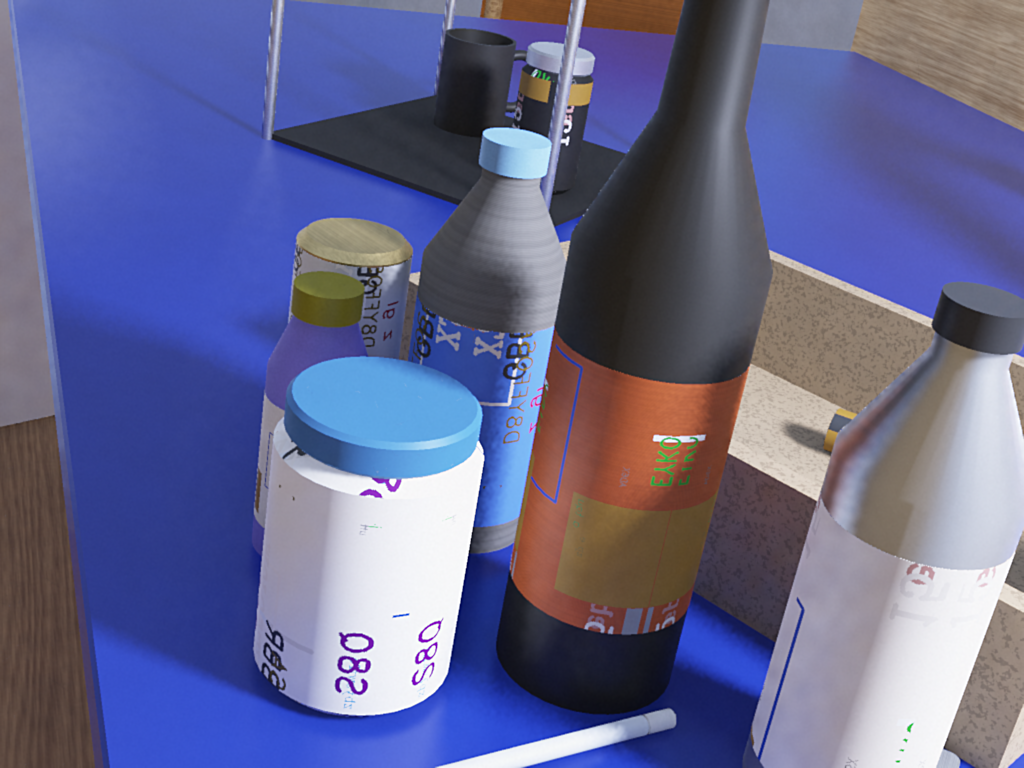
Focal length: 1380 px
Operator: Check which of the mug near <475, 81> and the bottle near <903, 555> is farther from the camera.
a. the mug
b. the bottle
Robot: a.
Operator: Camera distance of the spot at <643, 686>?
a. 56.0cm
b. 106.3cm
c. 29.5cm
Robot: a.
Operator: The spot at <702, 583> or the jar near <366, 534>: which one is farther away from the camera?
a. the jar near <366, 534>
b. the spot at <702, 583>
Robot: b.
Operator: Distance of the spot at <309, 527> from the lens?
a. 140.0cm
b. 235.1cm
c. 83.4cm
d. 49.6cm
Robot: d.
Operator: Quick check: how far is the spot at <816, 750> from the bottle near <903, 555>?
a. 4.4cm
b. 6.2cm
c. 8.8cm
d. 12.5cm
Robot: c.
